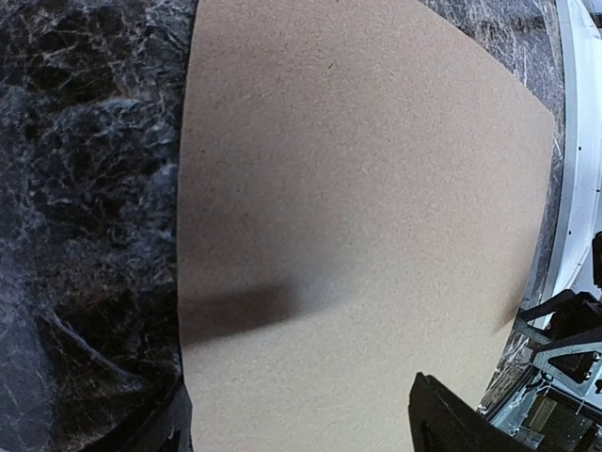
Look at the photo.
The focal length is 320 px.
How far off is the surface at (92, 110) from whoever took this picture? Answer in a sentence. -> Looking through the camera, the surface at (92, 110) is about 6.4 centimetres away.
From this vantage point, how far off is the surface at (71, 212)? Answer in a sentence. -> From where the picture was taken, the surface at (71, 212) is about 6.7 centimetres away.
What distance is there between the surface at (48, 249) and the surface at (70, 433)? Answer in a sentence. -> The surface at (70, 433) lies at a distance from the surface at (48, 249) of about 6.7 centimetres.
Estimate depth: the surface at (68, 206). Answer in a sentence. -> Measured from the camera, the surface at (68, 206) is 6.6 centimetres away.
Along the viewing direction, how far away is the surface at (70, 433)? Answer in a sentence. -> The camera sees the surface at (70, 433) at a depth of 7.5 centimetres.
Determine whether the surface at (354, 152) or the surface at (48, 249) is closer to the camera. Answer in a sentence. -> Of the surface at (354, 152) and the surface at (48, 249), the one in front from the camera's view is the surface at (48, 249).
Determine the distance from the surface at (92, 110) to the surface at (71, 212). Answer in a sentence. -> The direct distance between the surface at (92, 110) and the surface at (71, 212) works out to 2.5 centimetres.
